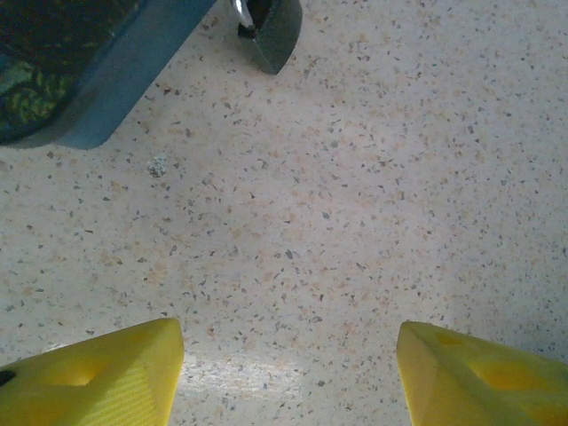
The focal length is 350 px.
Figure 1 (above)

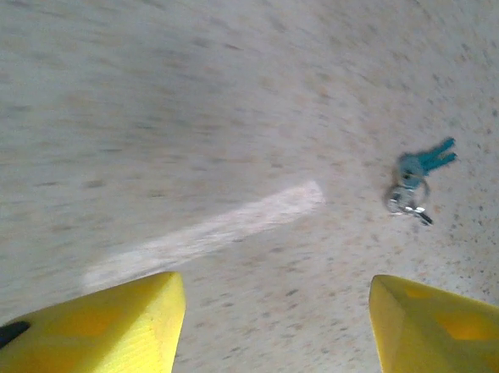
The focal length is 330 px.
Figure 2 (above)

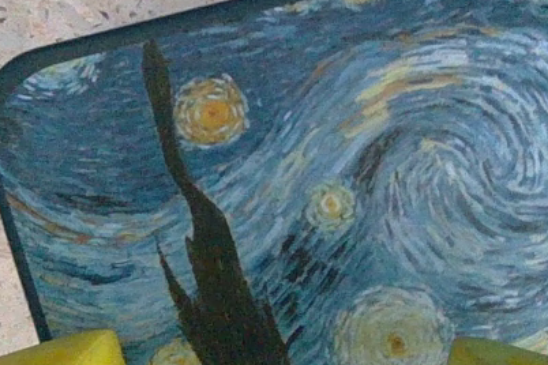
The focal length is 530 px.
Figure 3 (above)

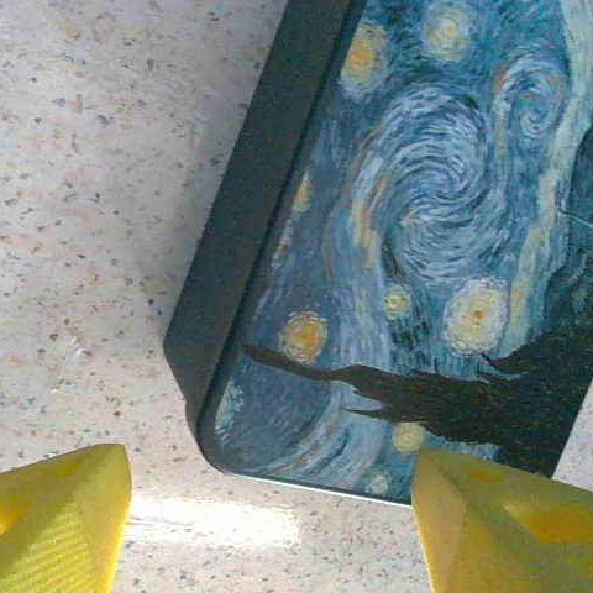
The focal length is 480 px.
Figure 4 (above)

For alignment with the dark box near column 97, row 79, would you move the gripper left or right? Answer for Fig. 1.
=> left
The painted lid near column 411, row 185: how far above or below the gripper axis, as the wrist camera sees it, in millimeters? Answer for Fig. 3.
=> up by 25 mm
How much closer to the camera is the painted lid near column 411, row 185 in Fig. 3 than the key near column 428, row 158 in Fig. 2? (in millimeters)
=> 76 mm
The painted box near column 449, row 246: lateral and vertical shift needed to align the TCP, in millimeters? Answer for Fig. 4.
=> right by 48 mm; up by 25 mm
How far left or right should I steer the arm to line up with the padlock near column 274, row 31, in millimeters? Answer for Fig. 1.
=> left by 6 mm
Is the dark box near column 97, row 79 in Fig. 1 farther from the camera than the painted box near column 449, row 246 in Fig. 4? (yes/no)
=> no
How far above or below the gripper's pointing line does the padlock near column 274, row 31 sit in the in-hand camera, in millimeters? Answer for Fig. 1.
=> up by 75 mm
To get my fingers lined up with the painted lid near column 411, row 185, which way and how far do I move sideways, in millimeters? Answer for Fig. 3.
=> right by 24 mm
